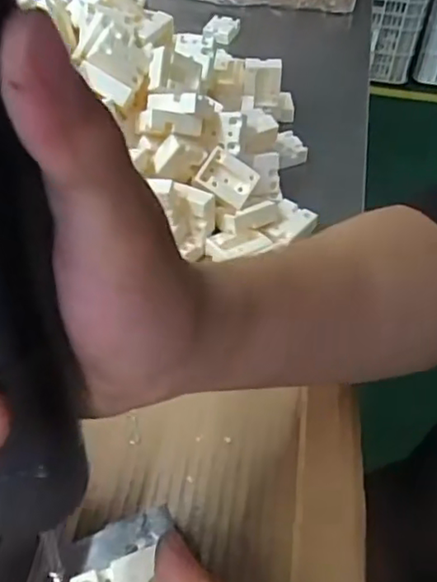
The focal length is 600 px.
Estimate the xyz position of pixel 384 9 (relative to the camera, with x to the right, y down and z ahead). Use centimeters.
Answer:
(52.9, -90.0, 187.7)

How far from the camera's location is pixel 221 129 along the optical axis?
398 mm

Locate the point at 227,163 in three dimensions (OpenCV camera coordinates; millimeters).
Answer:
(6, -84, 388)

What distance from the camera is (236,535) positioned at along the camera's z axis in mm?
283

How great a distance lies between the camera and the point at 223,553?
27.5cm

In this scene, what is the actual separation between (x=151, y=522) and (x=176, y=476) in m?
0.037

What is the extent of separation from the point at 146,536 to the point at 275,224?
0.216 metres

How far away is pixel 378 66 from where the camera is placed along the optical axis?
6.554 ft

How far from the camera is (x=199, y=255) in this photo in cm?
38.8

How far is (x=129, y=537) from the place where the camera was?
256 millimetres

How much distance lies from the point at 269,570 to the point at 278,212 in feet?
0.712

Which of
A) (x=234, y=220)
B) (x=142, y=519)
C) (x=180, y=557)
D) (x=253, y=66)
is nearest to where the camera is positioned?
(x=180, y=557)

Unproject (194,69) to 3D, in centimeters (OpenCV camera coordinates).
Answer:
(-1.6, -15.0, 39.7)

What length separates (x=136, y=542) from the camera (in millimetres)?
255

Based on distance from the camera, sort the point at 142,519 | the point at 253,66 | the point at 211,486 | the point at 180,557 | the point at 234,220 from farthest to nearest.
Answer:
the point at 253,66, the point at 234,220, the point at 211,486, the point at 142,519, the point at 180,557

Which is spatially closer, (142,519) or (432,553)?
(142,519)

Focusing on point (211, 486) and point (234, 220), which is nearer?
point (211, 486)

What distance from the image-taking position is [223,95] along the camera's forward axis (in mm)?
463

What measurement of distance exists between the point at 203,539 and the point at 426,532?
12.5cm

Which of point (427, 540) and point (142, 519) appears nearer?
point (142, 519)

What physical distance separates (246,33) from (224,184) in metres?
0.338

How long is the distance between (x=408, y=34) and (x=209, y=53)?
5.805 feet

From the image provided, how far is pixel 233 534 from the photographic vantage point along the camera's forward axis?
283 millimetres
